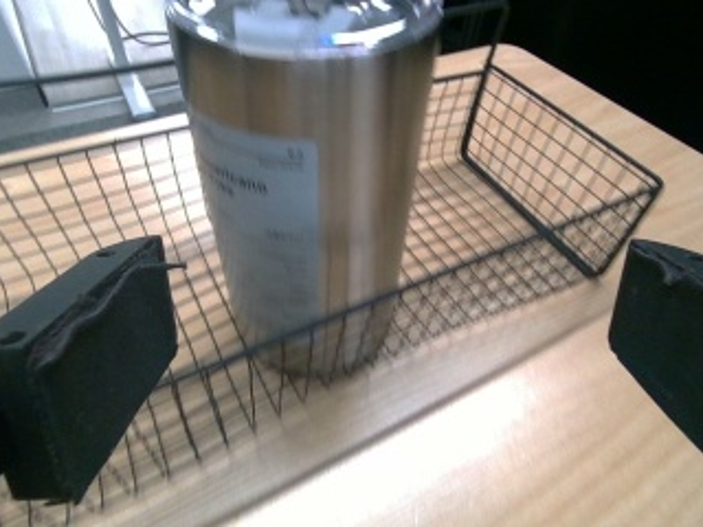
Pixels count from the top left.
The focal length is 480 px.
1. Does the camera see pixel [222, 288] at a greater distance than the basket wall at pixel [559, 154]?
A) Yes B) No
B)
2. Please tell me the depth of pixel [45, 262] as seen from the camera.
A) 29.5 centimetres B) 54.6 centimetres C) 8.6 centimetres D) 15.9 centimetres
A)
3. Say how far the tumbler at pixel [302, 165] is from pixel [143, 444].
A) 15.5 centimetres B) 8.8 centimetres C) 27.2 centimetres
A)
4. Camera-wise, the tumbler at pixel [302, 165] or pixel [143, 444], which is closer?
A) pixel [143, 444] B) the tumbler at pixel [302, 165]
B)
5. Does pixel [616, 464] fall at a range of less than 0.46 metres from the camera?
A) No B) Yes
B)
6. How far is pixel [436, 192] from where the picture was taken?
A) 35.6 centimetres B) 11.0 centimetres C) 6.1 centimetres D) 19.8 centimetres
A)
